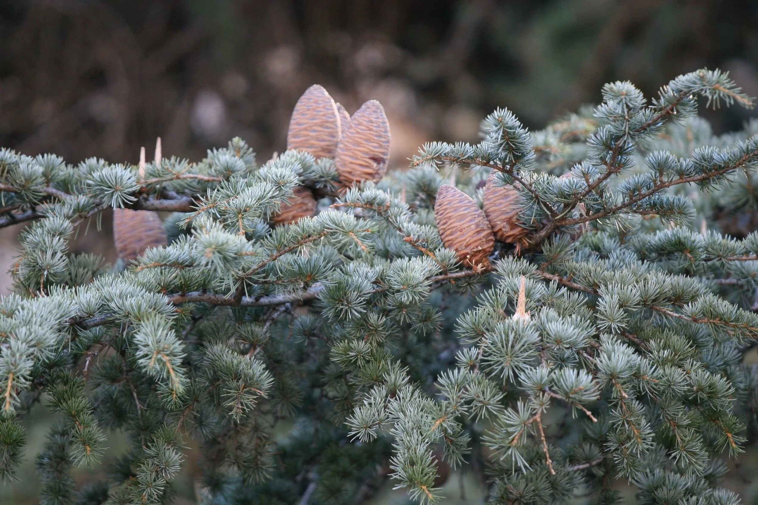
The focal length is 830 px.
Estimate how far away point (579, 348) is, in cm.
53.6
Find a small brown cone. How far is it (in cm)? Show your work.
Pixel: (364, 145)
Edges: (352, 185), (376, 101)
Span in the image = sqrt((376 - 352)**2 + (185 - 101)**2) = 87 px
Actual span ~ 7.5 cm
Depth = focal length * actual span / span in the image = 830 * 7.5 / 87 = 71.6 cm
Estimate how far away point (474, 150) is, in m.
0.58
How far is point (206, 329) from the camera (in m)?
0.63
